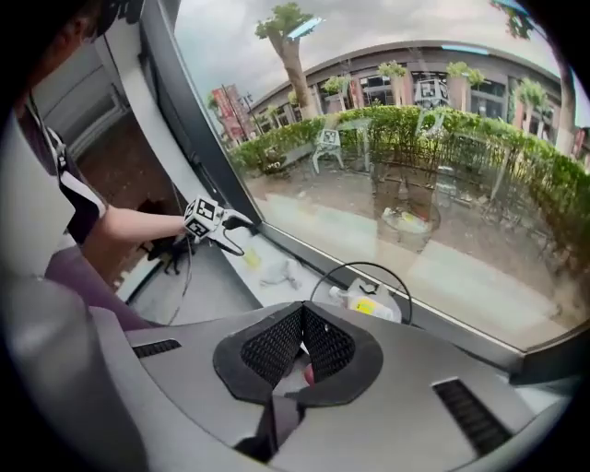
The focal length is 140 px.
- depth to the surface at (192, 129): 18 inches.
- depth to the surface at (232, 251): 15 inches.
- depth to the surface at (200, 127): 19 inches.
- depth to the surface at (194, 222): 12 inches.
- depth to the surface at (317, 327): 3 inches.
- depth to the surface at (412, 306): 14 inches.
